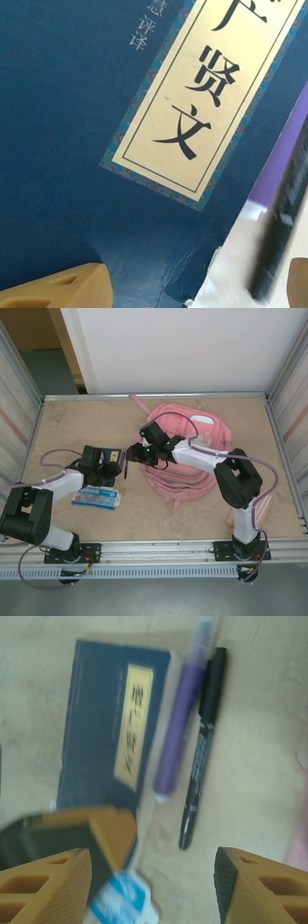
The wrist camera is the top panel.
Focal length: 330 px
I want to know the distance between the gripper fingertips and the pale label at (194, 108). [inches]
1.9 inches
